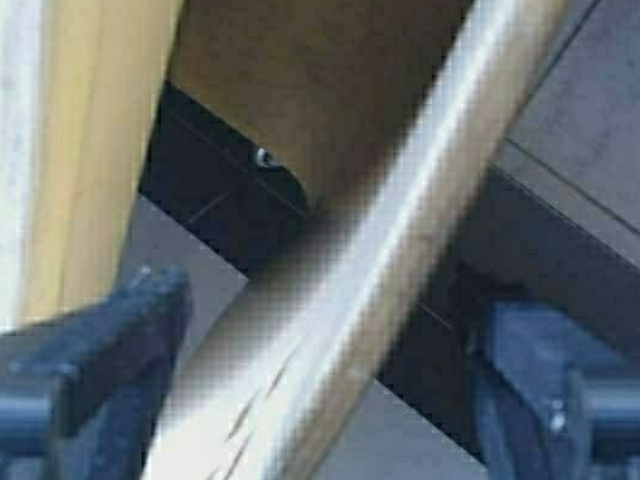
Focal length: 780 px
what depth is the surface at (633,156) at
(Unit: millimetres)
Close to 831 millimetres.
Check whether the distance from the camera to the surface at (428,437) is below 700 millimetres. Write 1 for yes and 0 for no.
0
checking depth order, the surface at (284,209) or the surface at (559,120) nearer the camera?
Should be the surface at (559,120).
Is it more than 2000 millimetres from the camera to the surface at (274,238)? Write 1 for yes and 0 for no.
0
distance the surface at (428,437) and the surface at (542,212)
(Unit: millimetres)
Best guess: 327 millimetres.
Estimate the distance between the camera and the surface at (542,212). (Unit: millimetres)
Roughly 916 millimetres.
